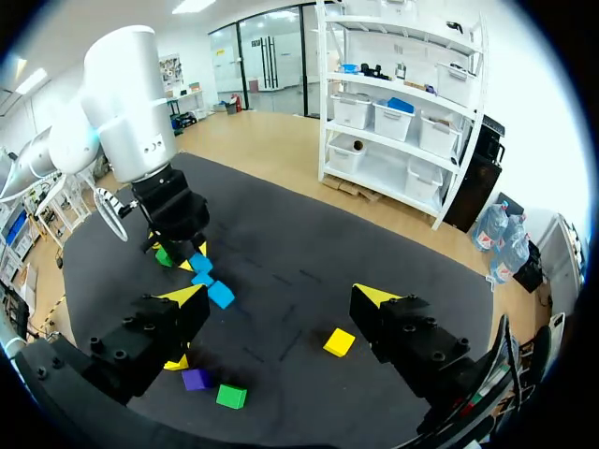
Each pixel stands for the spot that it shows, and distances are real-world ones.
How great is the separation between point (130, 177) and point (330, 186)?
1.566 metres

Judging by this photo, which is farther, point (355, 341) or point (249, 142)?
point (249, 142)

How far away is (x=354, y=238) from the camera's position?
1.233 ft

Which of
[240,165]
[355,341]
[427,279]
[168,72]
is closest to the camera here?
[355,341]

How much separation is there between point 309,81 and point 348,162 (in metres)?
2.045

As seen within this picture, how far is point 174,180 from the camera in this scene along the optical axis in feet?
0.725

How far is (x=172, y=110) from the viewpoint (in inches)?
108.94

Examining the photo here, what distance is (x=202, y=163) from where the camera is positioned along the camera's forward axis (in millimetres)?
646

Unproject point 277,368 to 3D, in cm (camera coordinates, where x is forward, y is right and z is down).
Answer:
(21.8, -1.4, 20.9)

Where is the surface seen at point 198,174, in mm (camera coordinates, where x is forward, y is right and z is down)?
(591, -289, -143)

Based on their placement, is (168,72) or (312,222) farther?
(168,72)

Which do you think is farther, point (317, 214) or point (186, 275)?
point (317, 214)

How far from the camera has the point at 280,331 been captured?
0.259 meters

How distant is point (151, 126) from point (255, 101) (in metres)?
3.789

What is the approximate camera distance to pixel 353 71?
102.7 cm

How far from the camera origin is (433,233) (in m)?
1.166

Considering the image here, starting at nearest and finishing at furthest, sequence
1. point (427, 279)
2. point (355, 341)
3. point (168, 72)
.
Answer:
1. point (355, 341)
2. point (427, 279)
3. point (168, 72)

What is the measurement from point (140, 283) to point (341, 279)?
40.0 centimetres

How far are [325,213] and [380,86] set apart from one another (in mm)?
1126

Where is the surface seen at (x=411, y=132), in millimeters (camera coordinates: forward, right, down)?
(1188, 941, -654)

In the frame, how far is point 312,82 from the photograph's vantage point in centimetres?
255.0

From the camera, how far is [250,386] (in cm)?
19.7

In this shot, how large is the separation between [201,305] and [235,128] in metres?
3.141
